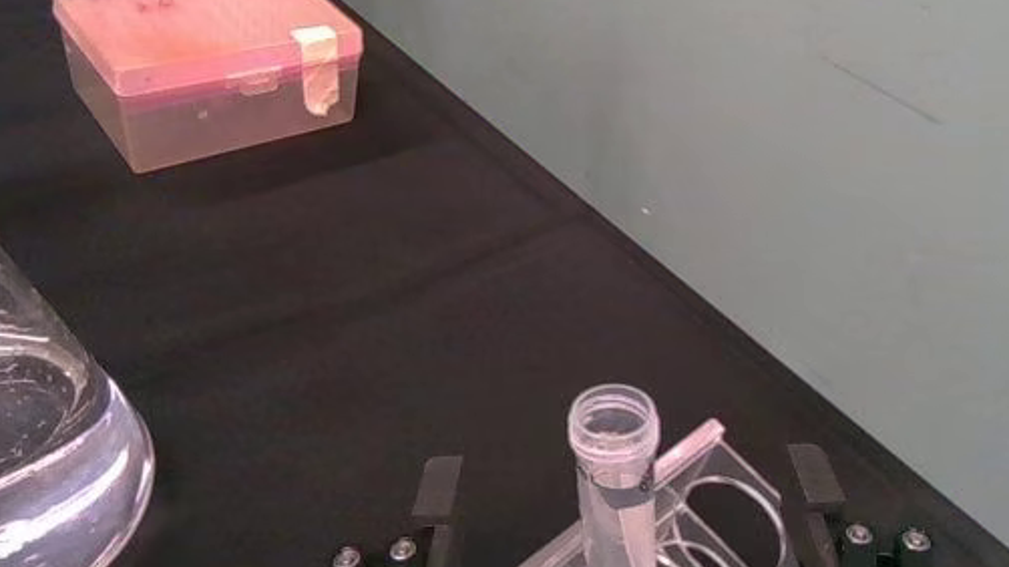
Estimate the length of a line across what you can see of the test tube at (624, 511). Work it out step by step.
True size ≈ 1.6 cm
Edge pixels: (581, 511), (654, 511)
Size in the image = 654 − 581 = 73 px
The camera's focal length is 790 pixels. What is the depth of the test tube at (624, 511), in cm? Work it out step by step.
Distance = focal length × true size ÷ size in the image = 790 × 1.6 ÷ 73 = 17.3 cm
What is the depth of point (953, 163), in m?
0.62
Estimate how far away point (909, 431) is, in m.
0.73
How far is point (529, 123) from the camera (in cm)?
97.7
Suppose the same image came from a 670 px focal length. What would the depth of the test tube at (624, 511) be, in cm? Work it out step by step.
Distance = focal length × true size ÷ size in the image = 670 × 1.6 ÷ 73 = 14.7 cm
